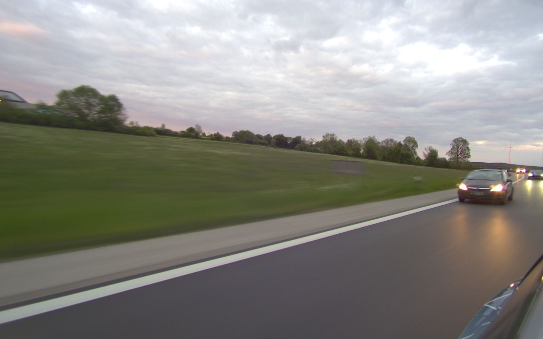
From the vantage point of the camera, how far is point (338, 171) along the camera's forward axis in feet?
53.6

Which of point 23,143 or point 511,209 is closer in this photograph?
point 511,209

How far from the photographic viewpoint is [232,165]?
102ft

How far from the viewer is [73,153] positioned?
28.4 meters

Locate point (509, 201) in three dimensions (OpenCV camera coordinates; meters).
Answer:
(10.70, 1.52, 12.41)

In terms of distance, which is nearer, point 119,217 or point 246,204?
point 119,217

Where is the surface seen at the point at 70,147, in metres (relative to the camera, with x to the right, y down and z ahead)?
(-24.34, -2.28, 34.57)

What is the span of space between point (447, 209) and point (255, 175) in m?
15.3

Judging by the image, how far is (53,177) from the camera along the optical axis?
51.4 feet

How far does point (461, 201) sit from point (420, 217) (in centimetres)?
566

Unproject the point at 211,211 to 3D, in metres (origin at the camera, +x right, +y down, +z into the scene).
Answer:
(-1.71, 1.31, 8.50)

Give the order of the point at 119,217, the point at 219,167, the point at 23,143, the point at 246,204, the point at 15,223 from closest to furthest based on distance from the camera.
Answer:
the point at 15,223
the point at 119,217
the point at 246,204
the point at 219,167
the point at 23,143

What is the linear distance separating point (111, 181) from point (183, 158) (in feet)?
62.0

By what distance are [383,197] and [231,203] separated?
25.6 feet

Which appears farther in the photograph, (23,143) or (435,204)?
(23,143)

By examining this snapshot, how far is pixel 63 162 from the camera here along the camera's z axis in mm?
21319

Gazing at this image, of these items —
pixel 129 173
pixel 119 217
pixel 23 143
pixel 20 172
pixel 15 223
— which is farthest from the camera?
pixel 23 143

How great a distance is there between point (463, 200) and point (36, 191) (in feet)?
63.3

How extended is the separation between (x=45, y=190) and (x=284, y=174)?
18.3 m

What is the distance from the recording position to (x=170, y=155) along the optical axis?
122ft

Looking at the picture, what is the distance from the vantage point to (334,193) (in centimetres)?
1253

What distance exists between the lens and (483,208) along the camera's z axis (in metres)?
10.4

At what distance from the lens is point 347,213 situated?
9.09 metres
